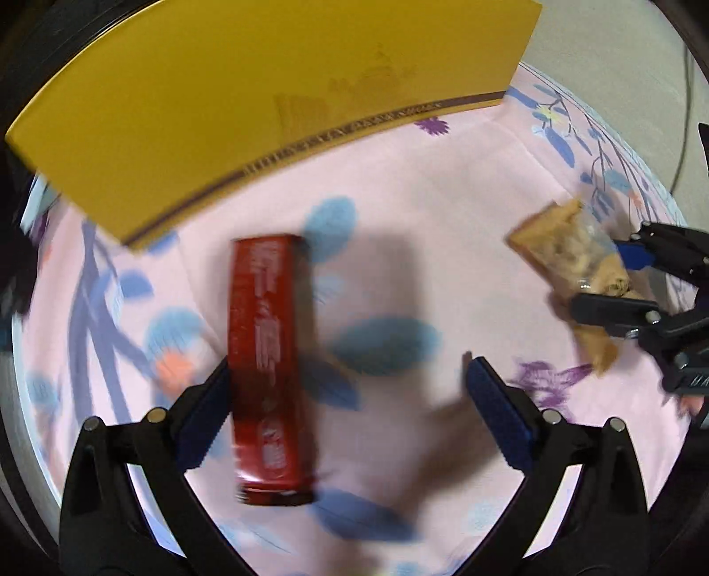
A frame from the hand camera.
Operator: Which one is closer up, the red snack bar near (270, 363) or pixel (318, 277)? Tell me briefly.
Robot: Closer: the red snack bar near (270, 363)
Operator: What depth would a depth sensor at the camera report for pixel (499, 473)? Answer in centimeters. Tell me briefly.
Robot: I'd estimate 9.2 cm.
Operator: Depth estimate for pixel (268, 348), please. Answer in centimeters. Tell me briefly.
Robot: That's 10.3 cm.
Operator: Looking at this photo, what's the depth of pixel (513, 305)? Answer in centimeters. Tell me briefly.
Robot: The camera is 12.3 cm from pixel (513, 305).
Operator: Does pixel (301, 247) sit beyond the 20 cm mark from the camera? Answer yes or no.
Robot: No.
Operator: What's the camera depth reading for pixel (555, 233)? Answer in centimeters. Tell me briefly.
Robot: Pixel (555, 233) sits about 12.0 cm away.
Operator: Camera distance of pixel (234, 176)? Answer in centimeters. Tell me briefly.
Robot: 12.5 cm from the camera.
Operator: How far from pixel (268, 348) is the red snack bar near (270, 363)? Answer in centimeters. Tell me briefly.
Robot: ~0.6 cm
